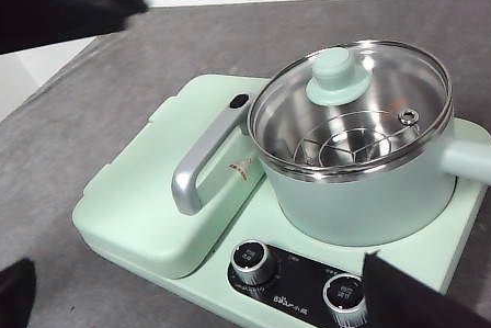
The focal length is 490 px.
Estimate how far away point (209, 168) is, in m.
0.461
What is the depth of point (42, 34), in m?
0.304
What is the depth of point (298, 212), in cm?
41.0
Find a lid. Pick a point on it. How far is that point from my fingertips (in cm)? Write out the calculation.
Where the fingertips would meet: pixel (202, 272), depth ≈ 12.3 cm
Lid: pixel (351, 111), depth ≈ 38.4 cm
Forward = object depth - fingertip depth = 38.4 - 12.3 = 26.1 cm
Right of the fingertips ≈ 11.8 cm
Down from the fingertips ≈ -6.3 cm
Straight-line distance = √(forward² + right² + down²) = √(26.1² + 11.8² + (-6.3)²) = 29.3 cm
